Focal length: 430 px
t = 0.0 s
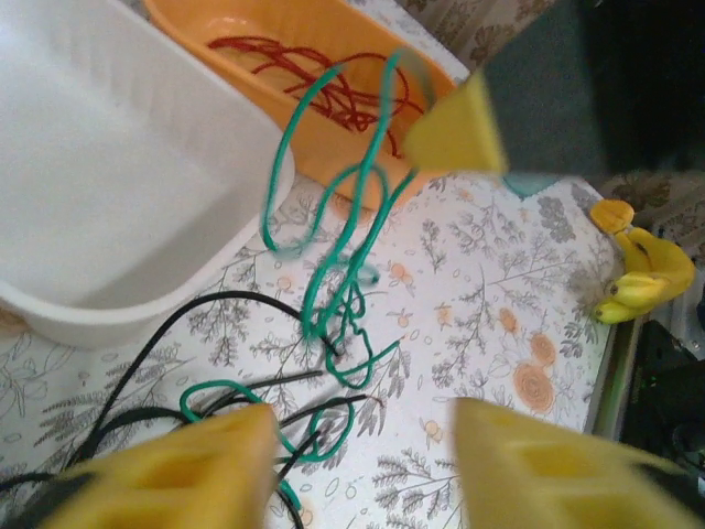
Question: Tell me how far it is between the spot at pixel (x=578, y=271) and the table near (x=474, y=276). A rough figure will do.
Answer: 151 mm

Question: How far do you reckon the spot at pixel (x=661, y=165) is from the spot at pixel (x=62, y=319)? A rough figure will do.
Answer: 208 mm

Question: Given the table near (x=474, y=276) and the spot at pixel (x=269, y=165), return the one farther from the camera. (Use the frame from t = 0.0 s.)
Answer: The table near (x=474, y=276)

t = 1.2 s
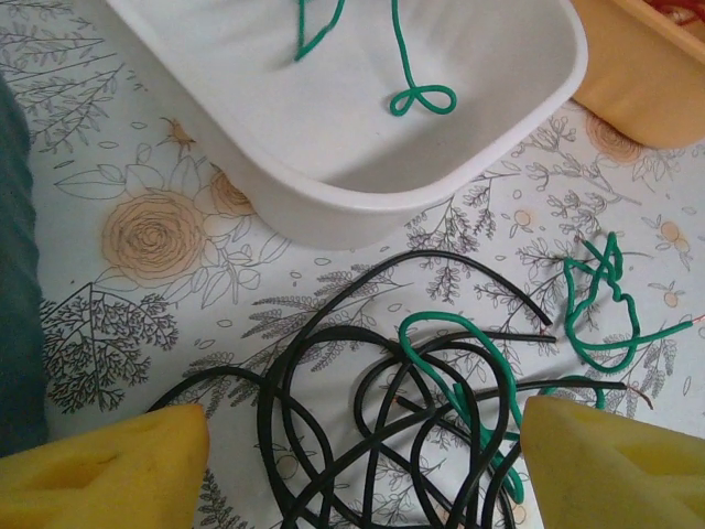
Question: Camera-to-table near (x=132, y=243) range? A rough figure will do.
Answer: 170 mm

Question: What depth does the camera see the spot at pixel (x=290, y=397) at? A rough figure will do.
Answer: 159 mm

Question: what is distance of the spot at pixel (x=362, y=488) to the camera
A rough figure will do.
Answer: 157 mm

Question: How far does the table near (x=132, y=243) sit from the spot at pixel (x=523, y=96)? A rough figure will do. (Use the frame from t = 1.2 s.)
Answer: 182 mm

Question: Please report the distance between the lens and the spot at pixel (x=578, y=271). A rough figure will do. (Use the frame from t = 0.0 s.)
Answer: 442 mm

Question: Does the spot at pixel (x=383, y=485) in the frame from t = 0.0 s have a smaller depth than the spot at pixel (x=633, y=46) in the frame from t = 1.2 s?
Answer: Nope

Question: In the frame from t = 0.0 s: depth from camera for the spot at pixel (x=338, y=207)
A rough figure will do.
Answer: 335 mm

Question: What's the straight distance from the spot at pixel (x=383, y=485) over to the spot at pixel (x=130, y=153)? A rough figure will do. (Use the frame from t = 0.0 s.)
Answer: 255 mm

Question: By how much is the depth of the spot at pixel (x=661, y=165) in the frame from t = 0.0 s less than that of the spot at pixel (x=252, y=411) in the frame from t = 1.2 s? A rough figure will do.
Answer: 26 mm

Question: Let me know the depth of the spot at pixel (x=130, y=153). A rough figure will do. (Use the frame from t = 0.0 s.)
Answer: 273 mm

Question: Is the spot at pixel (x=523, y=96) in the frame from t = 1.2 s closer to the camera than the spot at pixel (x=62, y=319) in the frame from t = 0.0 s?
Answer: Nope

